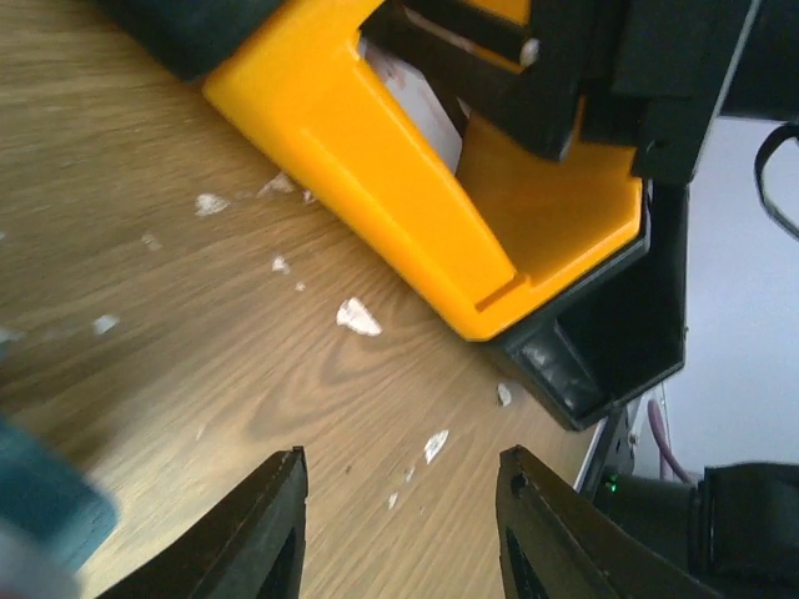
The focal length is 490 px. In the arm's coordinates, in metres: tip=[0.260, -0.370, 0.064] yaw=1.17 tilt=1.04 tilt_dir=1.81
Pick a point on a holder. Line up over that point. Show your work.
Holder: pixel (38, 506)
Spot straight below the gripper: (235, 450)
Offset right in the picture ≈ -0.045 m
Offset up in the picture ≈ -0.003 m
Picture right, in the arm's axes = (cos(yaw), sin(yaw)) = (cos(1.17), sin(1.17)) = (0.390, 0.921)
Picture up, in the arm's axes = (-sin(yaw), cos(yaw)) = (-0.921, 0.390)
Move = offset right × picture right + offset up × picture up = -0.045 × (0.390, 0.921) + (-0.003) × (-0.921, 0.390) = (-0.015, -0.043) m
Goal = tip + move = (0.260, -0.370) + (-0.015, -0.043) = (0.245, -0.413) m
Length of the move = √((-0.015)² + (-0.043)²) = 0.046 m
Lined up before the move (within 0.02 m)? 0.046 ≥ 0.02, so no
